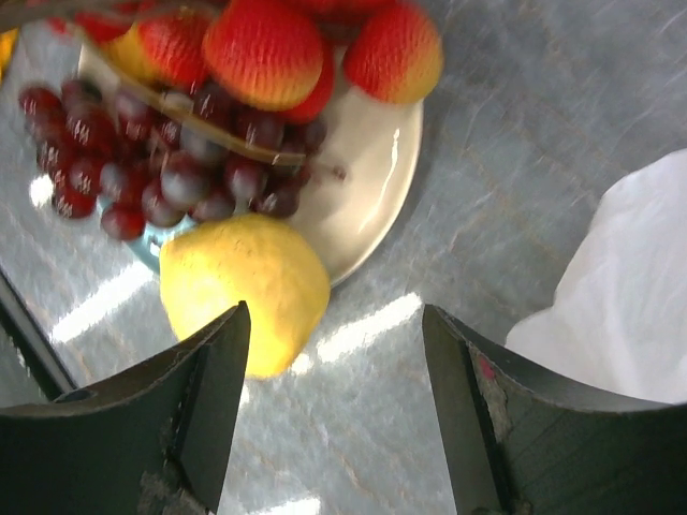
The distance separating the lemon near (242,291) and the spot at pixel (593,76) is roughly 184mm.
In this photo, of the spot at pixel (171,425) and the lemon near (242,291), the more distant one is the lemon near (242,291).
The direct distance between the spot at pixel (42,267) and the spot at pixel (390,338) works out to 258mm.
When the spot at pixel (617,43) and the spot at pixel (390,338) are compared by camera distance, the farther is the spot at pixel (390,338).
